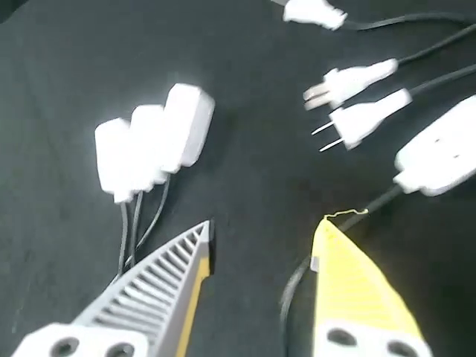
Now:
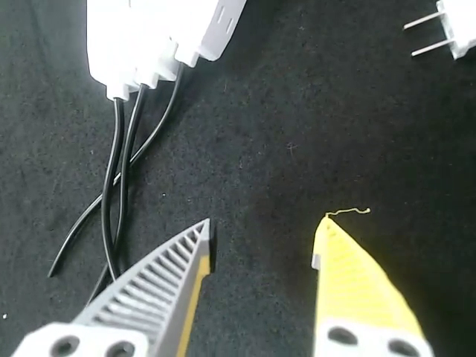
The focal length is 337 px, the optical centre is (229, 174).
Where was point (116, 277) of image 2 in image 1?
hidden
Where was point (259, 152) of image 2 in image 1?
[230, 227]
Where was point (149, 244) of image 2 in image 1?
hidden
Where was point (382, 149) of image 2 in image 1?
[311, 215]
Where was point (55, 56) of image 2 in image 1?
[72, 173]
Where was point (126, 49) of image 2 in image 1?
[129, 168]
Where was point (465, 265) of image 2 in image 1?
hidden
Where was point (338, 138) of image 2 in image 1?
[281, 211]
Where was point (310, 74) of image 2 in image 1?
[257, 169]
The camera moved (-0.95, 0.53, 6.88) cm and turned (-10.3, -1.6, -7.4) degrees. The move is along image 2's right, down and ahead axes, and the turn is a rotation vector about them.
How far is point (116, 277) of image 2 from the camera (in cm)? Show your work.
Match in image 1: hidden, so can't triangulate
Depth by eye ≈ 17.0 cm
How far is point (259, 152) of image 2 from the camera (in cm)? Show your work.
Match in image 1: (230, 227)
Lens distortion: small
Corrected for the turn = (230, 227) rotated by (10.3, 1.6, 7.4) degrees = (236, 166)
Parallax in x = 236 − 259 = -23 px
Pixels from centre = 236 − 229 = 7 px
Depth = (focal length × move right − pixels from centre × move ahead) ÷ parallax = (337 × (-0.95) − 7 × 6.88) ÷ (-23) = (-320.15 − 48.16) ÷ (-23) = -368.31 ÷ (-23) = 16.0 cm
